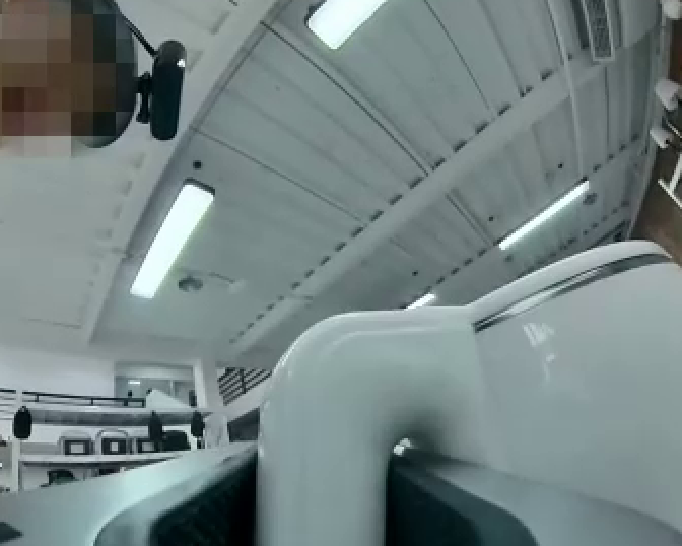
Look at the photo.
I'd like the distance from the camera to the point at 248,167. Answer: 2.10 m
The point at 329,212: less than 6 m from camera? (Y/N) Answer: Y
Distance between the point at 222,212 and the point at 329,212 please Answer: 0.94 m
Depth reading at the point at 141,339? Answer: 3.39 m
What's the distance from my viewpoint to the point at 222,212? Answer: 2.34 m
